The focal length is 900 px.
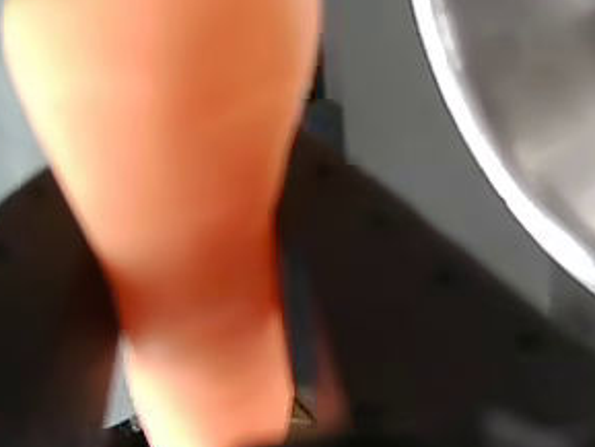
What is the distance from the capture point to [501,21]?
31.4 centimetres

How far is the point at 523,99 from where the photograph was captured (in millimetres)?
317

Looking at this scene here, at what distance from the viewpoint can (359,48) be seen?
0.517m

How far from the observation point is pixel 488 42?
313mm

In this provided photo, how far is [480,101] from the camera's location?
31.2 centimetres

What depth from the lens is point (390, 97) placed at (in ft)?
1.675
